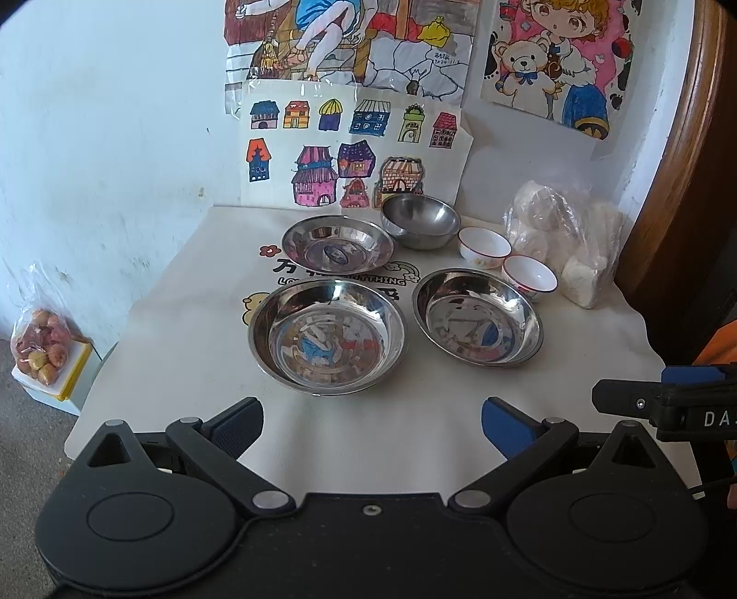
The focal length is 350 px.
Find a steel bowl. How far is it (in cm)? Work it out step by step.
Pixel: (318, 335)
Opposite edges: (248, 339), (406, 333)
Size in pixels = √((406 − 248)² + (339 − 333)²) = 158 px
Actual size ≈ 16.2 cm
Depth = focal length × actual size / size in pixels = 350 × 16.2 / 158 = 35.9 cm
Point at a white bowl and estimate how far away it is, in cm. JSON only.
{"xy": [484, 248], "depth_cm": 51.2}
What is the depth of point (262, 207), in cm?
57.3
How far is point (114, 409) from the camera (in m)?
0.271
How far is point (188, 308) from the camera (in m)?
0.383
